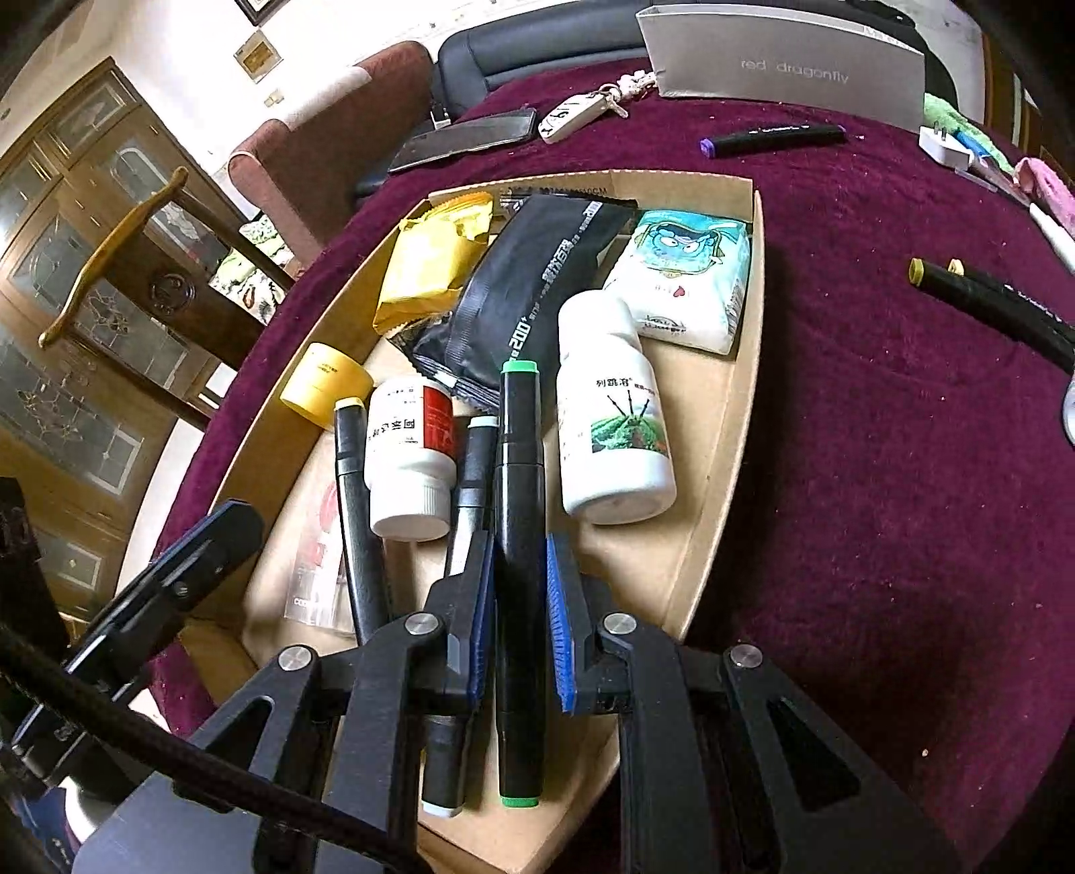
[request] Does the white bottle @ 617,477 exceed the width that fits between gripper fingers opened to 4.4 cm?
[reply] No.
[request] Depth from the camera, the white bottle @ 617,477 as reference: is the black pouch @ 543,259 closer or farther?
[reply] Farther.
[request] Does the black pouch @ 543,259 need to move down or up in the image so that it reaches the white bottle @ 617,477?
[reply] Down.
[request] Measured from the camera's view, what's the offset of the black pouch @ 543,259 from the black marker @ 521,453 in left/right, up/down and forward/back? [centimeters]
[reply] Right by 1.0 cm, up by 7.9 cm, forward by 3.1 cm.
